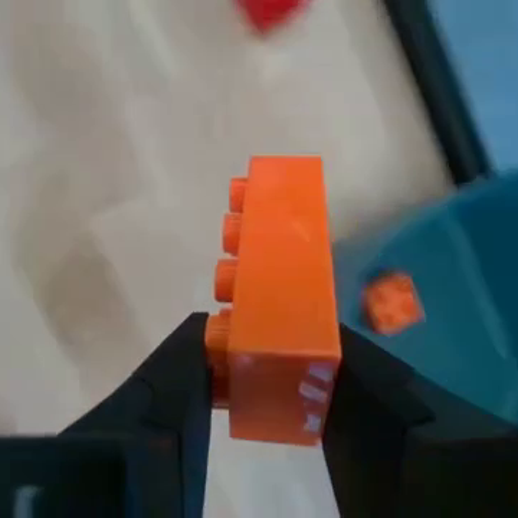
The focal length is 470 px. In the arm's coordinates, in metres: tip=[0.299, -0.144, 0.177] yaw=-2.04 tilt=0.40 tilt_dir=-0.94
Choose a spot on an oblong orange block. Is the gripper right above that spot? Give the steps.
Oblong orange block: at (278, 317)
Going straight down, the gripper lands at: (259, 337)
Error right in the image ≈ -0.005 m (measured parallel to the ground, though from here the point appears right of the landing spot)
Error up in the image ≈ 0.008 m
Image right, in the arm's axes = (cos(yaw), sin(yaw)) = (cos(-2.04), sin(-2.04)) = (-0.452, -0.892)
Image up, in the arm's axes = (-sin(yaw), cos(yaw)) = (0.892, -0.452)
Move = error right * image right + error up * image up = -0.005 * (-0.452, -0.892) + 0.008 * (0.892, -0.452) = (0.009, 0.001) m
Goal = tip + move = (0.299, -0.144) + (0.009, 0.001) = (0.308, -0.143) m
Distance to move = sqrt(0.009^2 + 0.001^2) = 0.009 m
Lined up (within 0.02 m)? 0.009 < 0.02, so yes
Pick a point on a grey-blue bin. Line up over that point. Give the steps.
Grey-blue bin: at (505, 288)
Going straight down, the gripper lands at: (259, 337)
Error right in the image ≈ 0.237 m
Error up in the image ≈ -0.002 m
Image right, in the arm's axes = (cos(yaw), sin(yaw)) = (cos(-2.04), sin(-2.04)) = (-0.452, -0.892)
Image up, in the arm's axes = (-sin(yaw), cos(yaw)) = (0.892, -0.452)
Move = error right * image right + error up * image up = 0.237 * (-0.452, -0.892) + (-0.002) * (0.892, -0.452) = (-0.109, -0.210) m
Goal = tip + move = (0.299, -0.144) + (-0.109, -0.210) = (0.190, -0.354) m
Distance to move = sqrt((-0.109)^2 + (-0.210)^2) = 0.237 m
Lined up before moving (within 0.02 m)? 0.237 >= 0.02, so no
